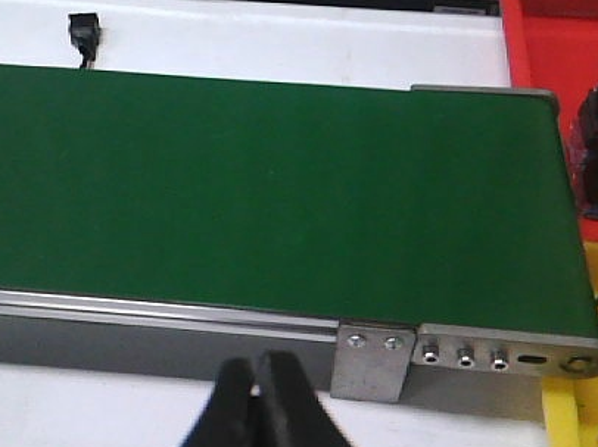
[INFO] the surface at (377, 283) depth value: 320 millimetres.
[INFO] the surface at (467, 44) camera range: 533 millimetres.
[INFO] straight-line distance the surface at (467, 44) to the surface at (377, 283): 278 millimetres.
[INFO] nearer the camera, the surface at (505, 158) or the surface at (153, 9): The surface at (505, 158).
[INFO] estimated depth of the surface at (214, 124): 378 millimetres.
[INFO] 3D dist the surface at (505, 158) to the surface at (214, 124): 149 millimetres.
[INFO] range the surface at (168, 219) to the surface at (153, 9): 272 millimetres.
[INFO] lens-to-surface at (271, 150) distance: 368 millimetres.
